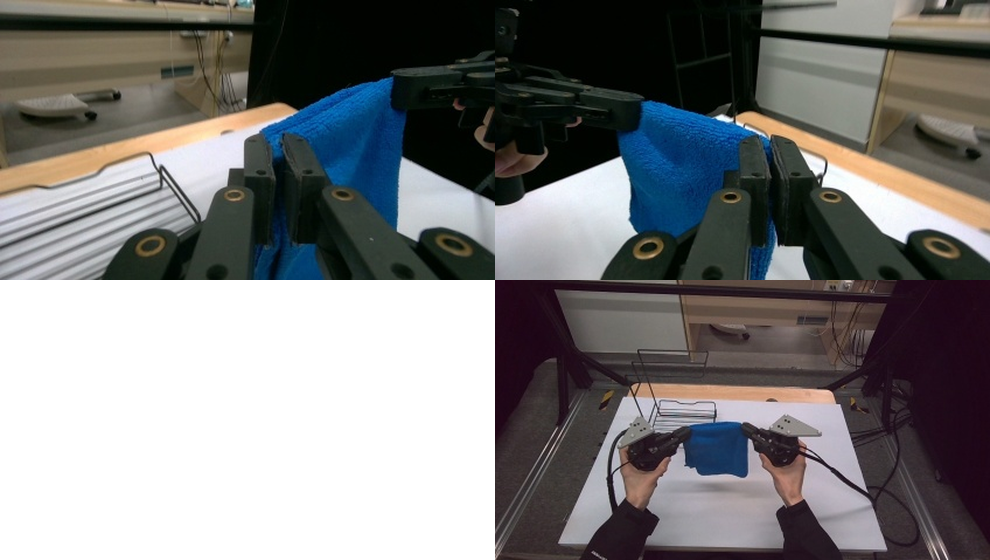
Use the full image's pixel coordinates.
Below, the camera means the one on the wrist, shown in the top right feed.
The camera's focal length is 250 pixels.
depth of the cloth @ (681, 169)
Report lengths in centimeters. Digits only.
16.4
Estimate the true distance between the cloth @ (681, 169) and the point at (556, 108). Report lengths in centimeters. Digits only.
9.2
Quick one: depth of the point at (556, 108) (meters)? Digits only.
0.166
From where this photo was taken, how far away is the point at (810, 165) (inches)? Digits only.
18.1
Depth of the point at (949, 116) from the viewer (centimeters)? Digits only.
117.3
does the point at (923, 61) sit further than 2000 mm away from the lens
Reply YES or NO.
NO
